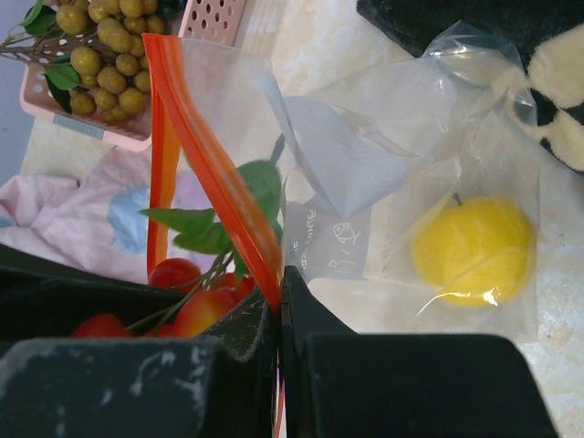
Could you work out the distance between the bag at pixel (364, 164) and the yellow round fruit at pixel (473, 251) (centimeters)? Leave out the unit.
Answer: 12.4
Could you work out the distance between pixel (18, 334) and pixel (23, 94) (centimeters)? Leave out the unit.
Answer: 39.0
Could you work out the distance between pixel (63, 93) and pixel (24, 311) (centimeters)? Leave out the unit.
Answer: 37.3
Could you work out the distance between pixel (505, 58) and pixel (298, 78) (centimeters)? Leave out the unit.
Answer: 18.6
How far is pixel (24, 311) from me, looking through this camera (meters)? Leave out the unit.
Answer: 0.113
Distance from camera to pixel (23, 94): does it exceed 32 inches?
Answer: no
